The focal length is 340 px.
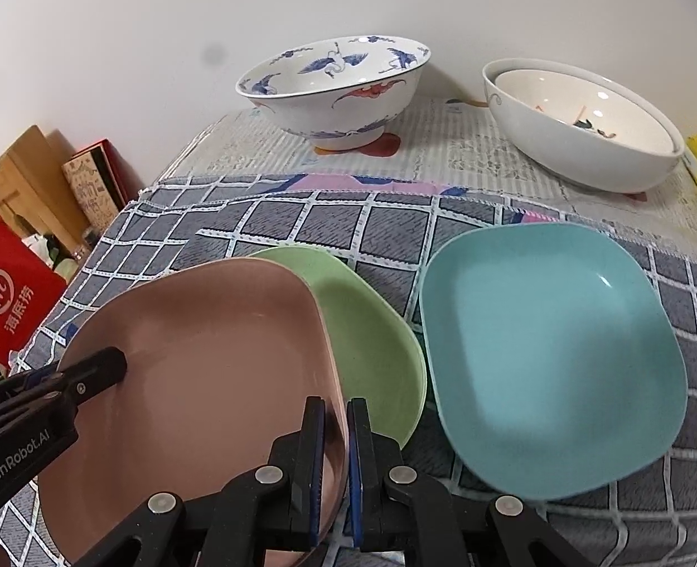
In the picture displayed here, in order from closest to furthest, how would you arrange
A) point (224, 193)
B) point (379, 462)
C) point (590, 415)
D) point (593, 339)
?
1. point (379, 462)
2. point (590, 415)
3. point (593, 339)
4. point (224, 193)

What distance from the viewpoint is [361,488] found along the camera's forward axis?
2.84 inches

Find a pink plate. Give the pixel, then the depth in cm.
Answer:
(206, 365), 15.2 cm

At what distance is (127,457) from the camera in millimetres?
124

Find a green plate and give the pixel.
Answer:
[368,342]

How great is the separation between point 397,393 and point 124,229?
314mm

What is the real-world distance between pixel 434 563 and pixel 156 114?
0.634 metres

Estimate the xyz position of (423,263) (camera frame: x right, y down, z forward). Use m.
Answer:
(0.046, -0.012, 0.207)

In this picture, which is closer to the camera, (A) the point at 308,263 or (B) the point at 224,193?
(A) the point at 308,263

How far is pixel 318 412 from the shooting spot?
0.347 feet

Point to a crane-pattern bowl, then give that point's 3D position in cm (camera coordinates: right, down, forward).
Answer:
(334, 91), at (-0.9, -14.1, 22.4)

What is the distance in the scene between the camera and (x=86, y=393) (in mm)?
119

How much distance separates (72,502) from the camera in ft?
0.326

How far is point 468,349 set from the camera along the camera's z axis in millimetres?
165

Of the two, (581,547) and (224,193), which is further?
(224,193)

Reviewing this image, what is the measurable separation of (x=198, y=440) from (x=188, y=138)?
52.2 centimetres

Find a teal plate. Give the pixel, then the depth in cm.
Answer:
[552,354], 15.9 cm

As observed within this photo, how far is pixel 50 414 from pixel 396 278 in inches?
7.31

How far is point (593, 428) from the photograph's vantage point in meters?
0.129

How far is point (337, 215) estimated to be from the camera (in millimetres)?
224

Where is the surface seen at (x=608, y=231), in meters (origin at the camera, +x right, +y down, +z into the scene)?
(0.185, -0.043, 0.192)
